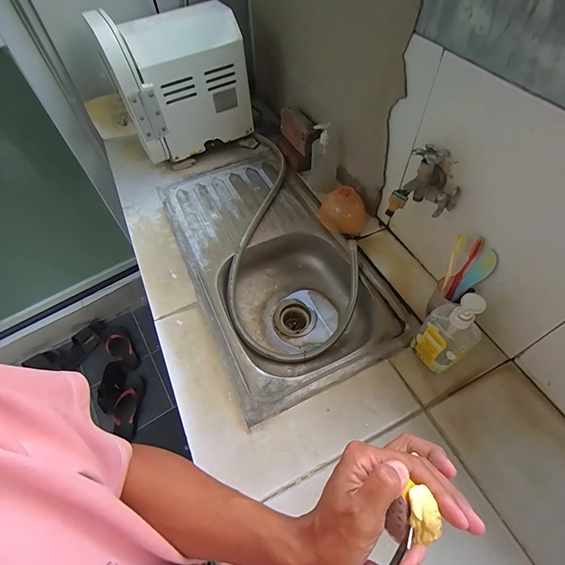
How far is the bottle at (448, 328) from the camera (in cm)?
55.8
